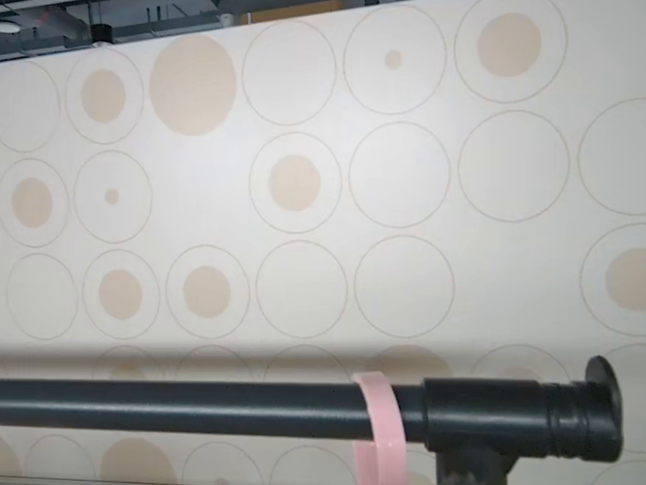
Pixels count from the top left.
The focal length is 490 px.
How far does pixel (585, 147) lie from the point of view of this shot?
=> approx. 19.9 in
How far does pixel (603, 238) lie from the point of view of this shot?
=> approx. 20.3 in
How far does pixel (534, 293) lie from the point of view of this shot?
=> approx. 20.8 in
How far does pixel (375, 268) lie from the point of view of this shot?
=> approx. 21.3 in
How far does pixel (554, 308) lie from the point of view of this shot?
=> approx. 20.8 in
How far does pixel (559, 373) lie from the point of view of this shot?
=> approx. 21.1 in
